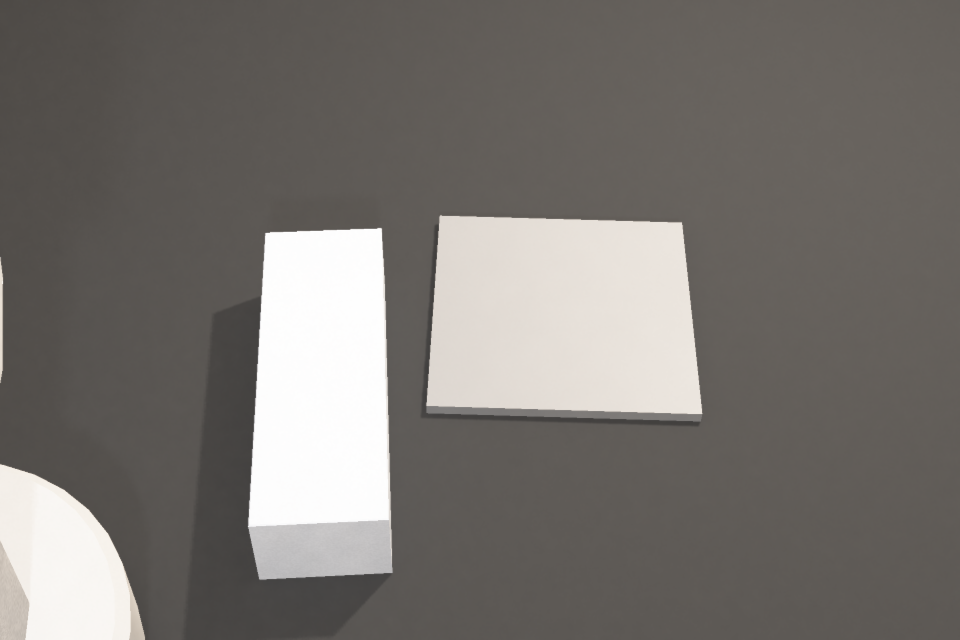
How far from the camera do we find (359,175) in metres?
0.59

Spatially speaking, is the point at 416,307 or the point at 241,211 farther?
the point at 241,211

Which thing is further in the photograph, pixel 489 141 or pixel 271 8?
pixel 271 8

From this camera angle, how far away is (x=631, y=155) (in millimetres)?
600

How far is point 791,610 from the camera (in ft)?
1.46

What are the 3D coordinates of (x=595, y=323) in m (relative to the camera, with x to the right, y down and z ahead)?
(0.046, 0.001, 0.526)

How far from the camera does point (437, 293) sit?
1.757ft

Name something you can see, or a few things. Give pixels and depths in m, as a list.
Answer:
- tile (562,320): 0.527 m

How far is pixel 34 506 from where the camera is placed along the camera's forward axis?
42.9 cm

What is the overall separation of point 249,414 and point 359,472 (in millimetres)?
76

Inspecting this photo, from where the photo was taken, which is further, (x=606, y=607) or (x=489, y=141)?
(x=489, y=141)

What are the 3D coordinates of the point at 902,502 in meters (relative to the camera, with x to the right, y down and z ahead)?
(0.151, 0.065, 0.476)

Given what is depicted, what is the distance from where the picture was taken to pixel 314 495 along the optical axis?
43.5 centimetres

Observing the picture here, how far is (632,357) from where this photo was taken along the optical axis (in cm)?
51.4

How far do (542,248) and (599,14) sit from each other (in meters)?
0.18

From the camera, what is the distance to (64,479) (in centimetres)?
47.8

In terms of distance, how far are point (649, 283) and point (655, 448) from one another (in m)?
0.08

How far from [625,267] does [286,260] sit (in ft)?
0.46
